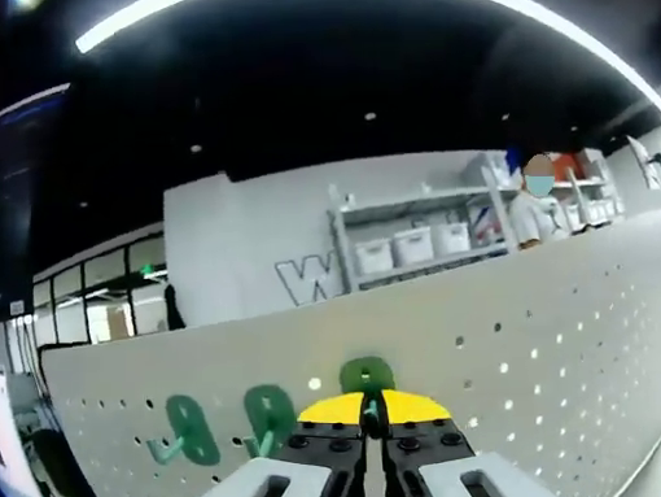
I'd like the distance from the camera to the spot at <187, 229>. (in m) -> ~2.53 m
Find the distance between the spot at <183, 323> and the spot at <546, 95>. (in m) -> ~4.37 m
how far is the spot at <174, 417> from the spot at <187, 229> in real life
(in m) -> ~2.80 m
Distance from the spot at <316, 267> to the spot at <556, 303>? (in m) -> ~2.54 m
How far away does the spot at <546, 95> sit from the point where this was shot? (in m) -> ~1.96 m
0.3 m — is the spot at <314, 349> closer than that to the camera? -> Yes
